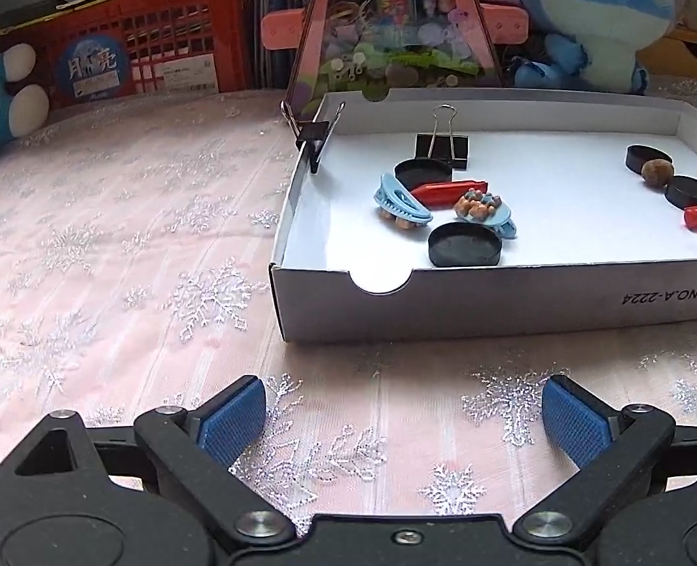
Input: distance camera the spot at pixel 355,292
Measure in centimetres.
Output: 16.5 centimetres
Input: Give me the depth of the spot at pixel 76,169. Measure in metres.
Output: 0.353 metres
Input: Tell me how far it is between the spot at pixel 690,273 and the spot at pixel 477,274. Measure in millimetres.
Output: 90 millimetres
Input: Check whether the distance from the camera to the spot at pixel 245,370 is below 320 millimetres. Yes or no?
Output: yes
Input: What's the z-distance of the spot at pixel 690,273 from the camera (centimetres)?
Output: 15.7 centimetres
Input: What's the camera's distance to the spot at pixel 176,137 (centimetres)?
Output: 38.1 centimetres
